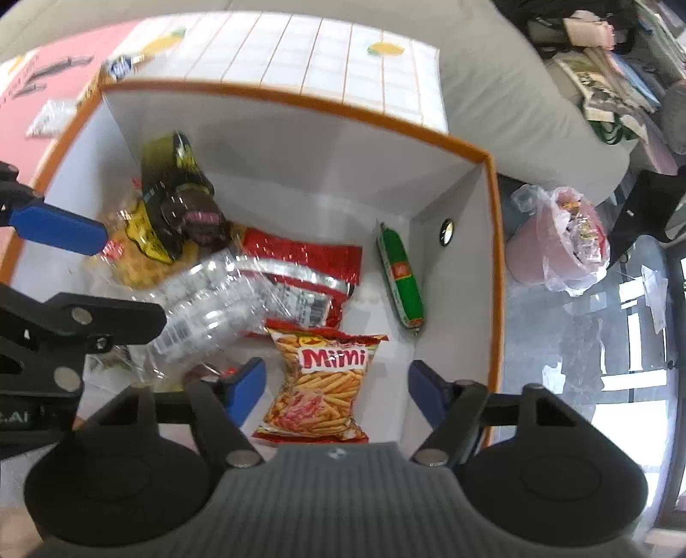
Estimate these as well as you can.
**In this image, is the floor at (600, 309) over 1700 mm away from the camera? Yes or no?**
No

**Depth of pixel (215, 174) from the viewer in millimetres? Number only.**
258

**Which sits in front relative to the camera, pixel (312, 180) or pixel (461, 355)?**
pixel (461, 355)

